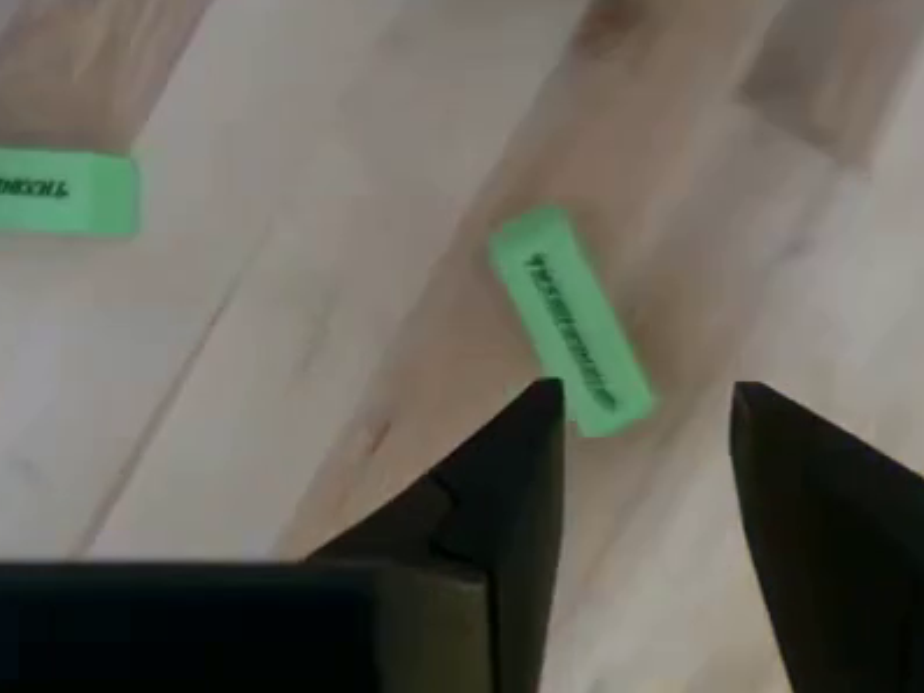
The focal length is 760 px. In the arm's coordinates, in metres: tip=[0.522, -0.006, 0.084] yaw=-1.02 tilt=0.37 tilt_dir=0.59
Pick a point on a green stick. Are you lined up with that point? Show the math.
Green stick: pixel (566, 317)
Going straight down, the gripper lands at: (627, 361)
Offset right in the image ≈ -0.015 m
Offset up in the image ≈ 0.010 m
Image right, in the arm's axes = (cos(yaw), sin(yaw)) = (cos(-1.02), sin(-1.02)) = (0.523, -0.852)
Image up, in the arm's axes = (-sin(yaw), cos(yaw)) = (0.852, 0.523)
Move = offset right × image right + offset up × image up = -0.015 × (0.523, -0.852) + 0.010 × (0.852, 0.523) = (0.001, 0.018) m
New position = tip + move = (0.522, -0.006) + (0.001, 0.018) = (0.523, 0.012) m
Distance to move = √(0.001² + 0.018²) = 0.018 m
Lined up (within 0.02 m)? 0.018 < 0.02, so yes
